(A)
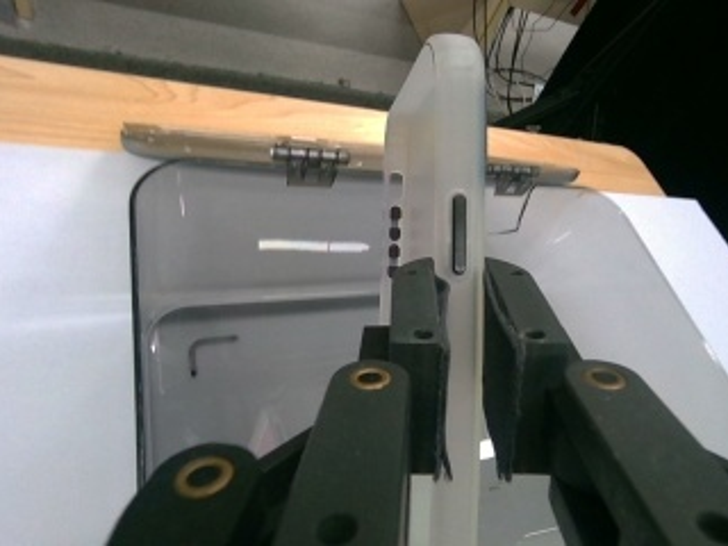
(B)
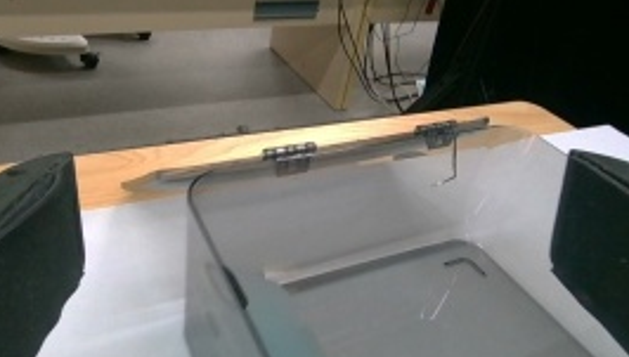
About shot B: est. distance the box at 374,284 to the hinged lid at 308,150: 11.5 cm
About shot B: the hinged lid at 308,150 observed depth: 27.6 cm
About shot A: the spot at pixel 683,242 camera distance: 44.2 cm
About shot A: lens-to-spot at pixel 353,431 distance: 6.1 cm
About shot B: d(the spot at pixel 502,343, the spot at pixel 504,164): 11.3 cm
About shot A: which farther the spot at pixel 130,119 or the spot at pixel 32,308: the spot at pixel 130,119
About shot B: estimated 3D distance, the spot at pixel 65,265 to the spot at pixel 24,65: 195.5 cm
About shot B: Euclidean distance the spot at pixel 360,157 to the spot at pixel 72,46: 164.5 cm
